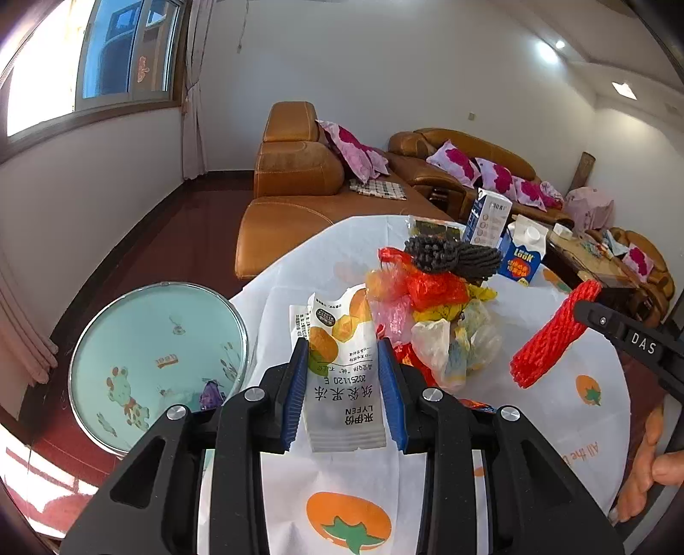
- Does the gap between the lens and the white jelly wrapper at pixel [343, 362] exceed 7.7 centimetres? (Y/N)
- Y
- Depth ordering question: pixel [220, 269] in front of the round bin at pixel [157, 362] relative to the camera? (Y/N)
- N
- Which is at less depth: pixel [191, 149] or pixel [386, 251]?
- Pixel [386, 251]
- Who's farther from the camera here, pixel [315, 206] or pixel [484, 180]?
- Pixel [484, 180]
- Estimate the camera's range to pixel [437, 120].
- 236.2 centimetres
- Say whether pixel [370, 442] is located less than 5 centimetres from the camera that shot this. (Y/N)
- N
